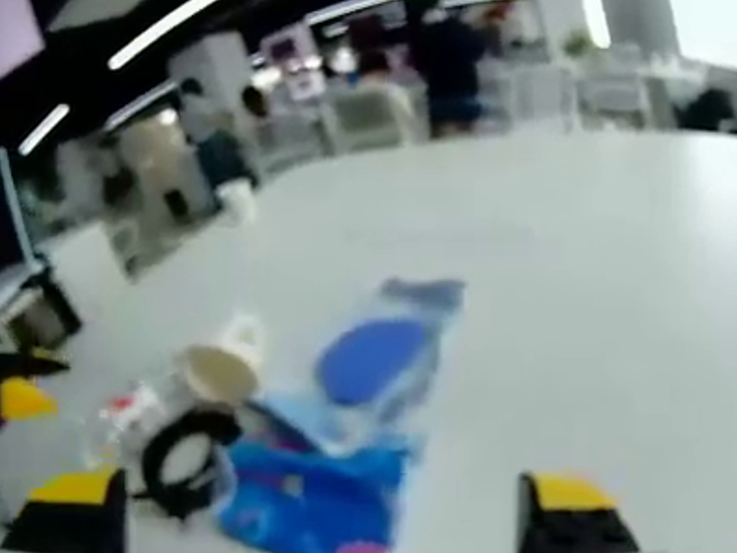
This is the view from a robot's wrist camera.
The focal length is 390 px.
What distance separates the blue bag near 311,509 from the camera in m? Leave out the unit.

0.23

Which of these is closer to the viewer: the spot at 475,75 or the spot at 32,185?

spot at 475,75

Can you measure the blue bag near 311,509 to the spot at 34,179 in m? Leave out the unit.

5.02

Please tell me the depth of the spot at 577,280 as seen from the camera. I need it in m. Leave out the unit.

0.39

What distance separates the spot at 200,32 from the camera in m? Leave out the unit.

3.78

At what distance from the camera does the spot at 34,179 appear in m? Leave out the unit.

3.27

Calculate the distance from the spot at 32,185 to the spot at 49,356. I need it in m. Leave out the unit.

4.72

